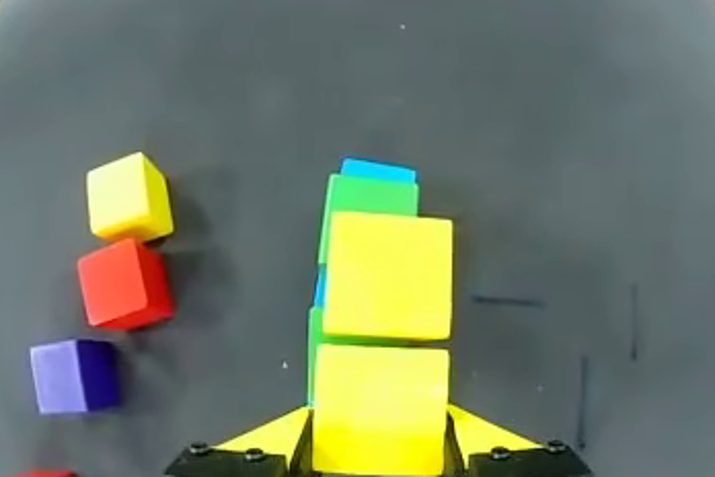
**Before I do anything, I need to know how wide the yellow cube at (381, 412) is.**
About 29 millimeters.

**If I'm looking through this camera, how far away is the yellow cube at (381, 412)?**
About 91 millimeters.

